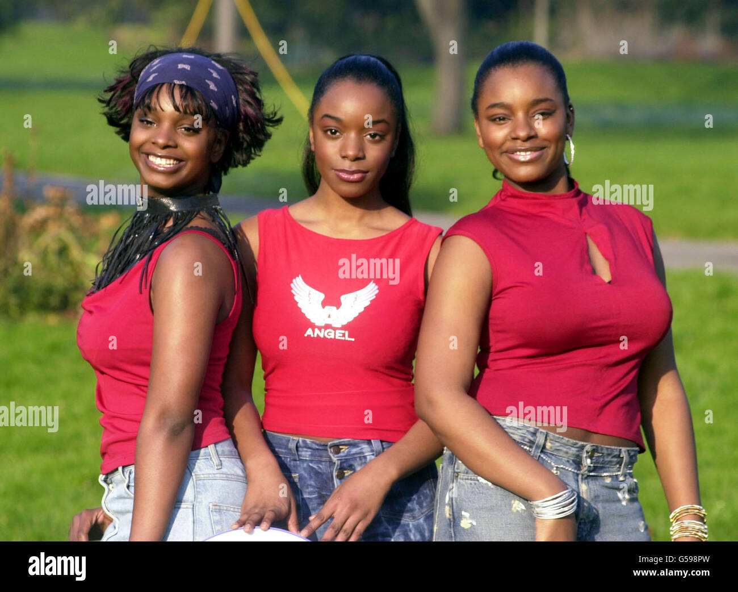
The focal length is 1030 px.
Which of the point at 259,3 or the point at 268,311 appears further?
the point at 259,3

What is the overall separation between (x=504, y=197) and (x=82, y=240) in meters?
6.72

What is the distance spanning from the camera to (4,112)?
32812mm

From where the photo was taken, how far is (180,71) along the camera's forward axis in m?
2.73

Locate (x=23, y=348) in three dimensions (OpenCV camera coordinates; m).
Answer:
(-2.66, 0.40, 7.89)

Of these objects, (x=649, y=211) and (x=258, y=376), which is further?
(x=649, y=211)

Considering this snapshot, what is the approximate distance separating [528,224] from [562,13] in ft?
191

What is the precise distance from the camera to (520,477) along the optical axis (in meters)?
2.39

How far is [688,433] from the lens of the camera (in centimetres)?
276

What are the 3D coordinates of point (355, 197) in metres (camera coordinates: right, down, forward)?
(-0.04, -0.28, 2.93)

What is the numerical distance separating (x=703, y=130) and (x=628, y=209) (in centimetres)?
2865

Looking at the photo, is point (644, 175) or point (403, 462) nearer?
point (403, 462)

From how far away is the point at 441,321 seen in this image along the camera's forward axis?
97.4 inches

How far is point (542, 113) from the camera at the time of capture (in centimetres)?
262

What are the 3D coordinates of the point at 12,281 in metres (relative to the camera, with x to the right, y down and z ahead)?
(-3.01, -0.12, 8.68)

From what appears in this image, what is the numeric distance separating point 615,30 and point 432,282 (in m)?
58.2

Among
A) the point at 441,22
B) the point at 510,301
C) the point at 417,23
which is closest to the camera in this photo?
the point at 510,301

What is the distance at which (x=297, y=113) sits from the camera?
3625cm

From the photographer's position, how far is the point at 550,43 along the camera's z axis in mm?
55875

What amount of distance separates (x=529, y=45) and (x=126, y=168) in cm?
1801

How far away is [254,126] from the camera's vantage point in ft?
9.70

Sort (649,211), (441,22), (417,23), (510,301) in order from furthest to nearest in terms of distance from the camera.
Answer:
(417,23)
(441,22)
(649,211)
(510,301)

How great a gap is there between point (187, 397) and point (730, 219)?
12.3 metres
